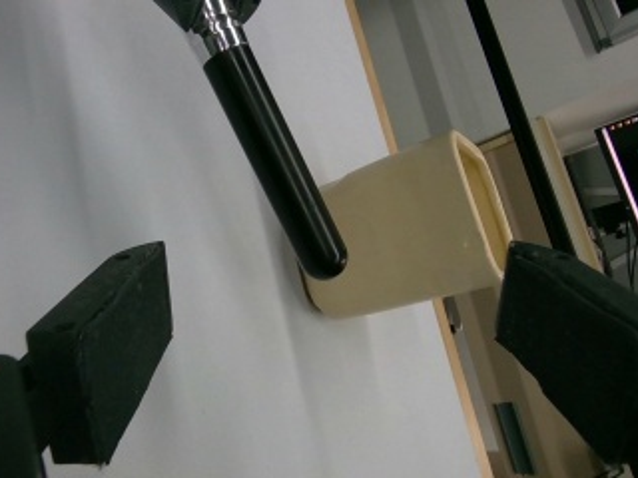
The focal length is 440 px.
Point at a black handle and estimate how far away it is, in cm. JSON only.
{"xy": [232, 70], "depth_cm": 13.2}
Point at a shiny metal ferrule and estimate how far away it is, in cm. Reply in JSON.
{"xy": [218, 24], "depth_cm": 13.1}
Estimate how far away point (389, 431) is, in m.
0.29
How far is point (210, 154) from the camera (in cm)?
23.5
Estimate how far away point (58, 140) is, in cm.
16.7
